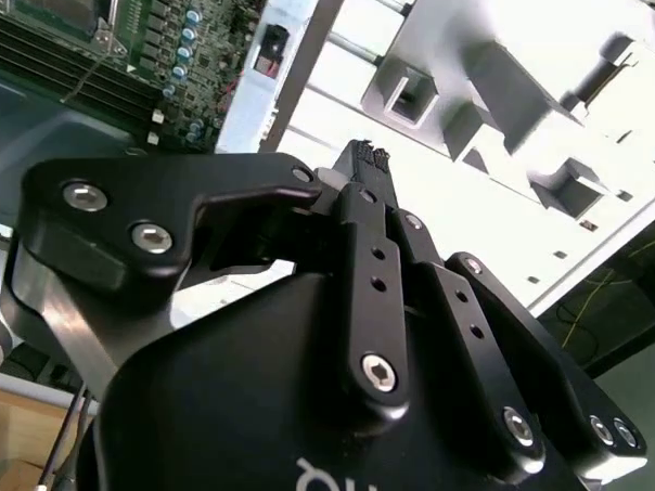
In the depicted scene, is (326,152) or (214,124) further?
(326,152)

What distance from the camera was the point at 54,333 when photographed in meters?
0.078

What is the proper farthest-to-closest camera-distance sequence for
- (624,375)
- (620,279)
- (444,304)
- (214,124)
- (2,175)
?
(624,375), (620,279), (214,124), (2,175), (444,304)

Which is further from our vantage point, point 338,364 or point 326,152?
point 326,152

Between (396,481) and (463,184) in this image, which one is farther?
(463,184)

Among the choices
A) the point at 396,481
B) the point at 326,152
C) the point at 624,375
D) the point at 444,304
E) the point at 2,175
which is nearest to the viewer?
the point at 396,481

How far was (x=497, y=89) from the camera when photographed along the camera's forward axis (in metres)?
0.274

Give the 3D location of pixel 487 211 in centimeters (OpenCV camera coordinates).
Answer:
(15.2, -3.2, 40.9)

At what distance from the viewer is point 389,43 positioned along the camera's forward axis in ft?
1.052

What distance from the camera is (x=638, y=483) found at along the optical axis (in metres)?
1.578

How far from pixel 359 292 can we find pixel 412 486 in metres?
0.034

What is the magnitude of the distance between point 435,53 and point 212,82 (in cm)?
17.0

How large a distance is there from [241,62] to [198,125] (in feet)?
0.209

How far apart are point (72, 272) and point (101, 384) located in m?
0.019

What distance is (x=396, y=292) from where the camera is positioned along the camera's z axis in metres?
0.091

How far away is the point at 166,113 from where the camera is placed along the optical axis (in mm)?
341

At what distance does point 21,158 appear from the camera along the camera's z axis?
0.955 feet

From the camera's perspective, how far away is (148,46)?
0.309 metres

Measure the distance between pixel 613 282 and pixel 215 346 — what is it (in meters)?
1.768

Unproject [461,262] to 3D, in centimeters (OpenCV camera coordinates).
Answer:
(3.9, 0.5, 12.6)

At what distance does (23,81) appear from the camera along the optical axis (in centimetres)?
33.4

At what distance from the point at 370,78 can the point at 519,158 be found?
16.2 cm

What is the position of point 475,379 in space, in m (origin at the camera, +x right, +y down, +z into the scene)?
(0.027, 0.025, 0.079)
